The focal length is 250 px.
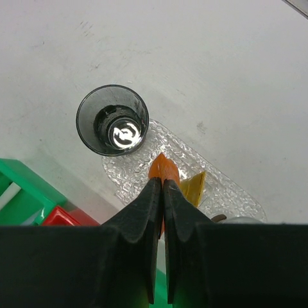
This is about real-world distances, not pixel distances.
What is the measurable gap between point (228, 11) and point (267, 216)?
342mm

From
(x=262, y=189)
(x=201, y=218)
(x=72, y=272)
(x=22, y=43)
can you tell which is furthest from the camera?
(x=22, y=43)

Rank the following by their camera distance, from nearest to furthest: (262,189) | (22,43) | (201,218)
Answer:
(201,218)
(262,189)
(22,43)

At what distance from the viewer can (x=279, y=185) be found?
1.271 ft

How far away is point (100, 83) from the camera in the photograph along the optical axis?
408 mm

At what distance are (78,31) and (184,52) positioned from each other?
0.177m

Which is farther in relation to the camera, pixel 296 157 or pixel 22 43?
pixel 22 43

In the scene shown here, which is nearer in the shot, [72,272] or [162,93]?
[72,272]

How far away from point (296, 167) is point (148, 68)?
284 mm

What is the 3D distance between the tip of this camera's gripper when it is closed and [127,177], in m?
0.249

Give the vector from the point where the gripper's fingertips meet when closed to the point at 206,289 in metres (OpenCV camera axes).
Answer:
(0.003, 0.001, -0.115)

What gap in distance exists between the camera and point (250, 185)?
15.30 inches

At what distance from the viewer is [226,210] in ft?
1.266

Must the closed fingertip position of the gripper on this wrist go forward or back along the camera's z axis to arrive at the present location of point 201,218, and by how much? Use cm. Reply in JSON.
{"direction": "back", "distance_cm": 6.2}

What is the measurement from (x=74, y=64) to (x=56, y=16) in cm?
8.7

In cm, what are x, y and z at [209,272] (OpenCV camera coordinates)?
(0.7, 1.6, 3.3)

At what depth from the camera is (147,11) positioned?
416mm

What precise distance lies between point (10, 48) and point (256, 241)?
49.1cm

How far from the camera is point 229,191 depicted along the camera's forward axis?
0.388 m

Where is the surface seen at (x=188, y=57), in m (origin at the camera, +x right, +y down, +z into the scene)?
(0.056, -0.157, 0.408)

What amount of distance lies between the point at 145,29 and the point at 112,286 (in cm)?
43.4

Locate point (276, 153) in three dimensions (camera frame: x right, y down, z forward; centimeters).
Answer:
(19.5, -0.1, 39.2)

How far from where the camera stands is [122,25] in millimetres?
415

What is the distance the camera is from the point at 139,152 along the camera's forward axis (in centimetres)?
39.6

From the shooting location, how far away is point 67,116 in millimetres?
405

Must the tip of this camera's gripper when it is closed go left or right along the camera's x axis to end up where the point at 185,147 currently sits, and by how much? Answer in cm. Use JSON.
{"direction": "right", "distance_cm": 4.5}

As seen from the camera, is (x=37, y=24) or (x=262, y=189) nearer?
(x=262, y=189)
